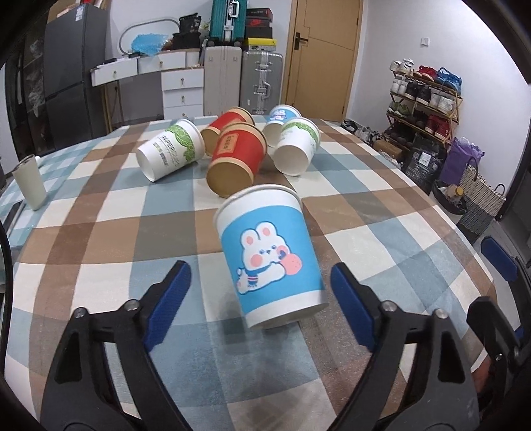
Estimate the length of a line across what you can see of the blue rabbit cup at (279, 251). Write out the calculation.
True span ≈ 5.6 cm
Endpoints: (228, 268), (311, 242)
Apparent span = √((311 − 228)² + (268 − 242)²) = 87 px
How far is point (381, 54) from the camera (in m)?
1.545
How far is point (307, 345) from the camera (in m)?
0.121
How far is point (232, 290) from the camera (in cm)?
15.4
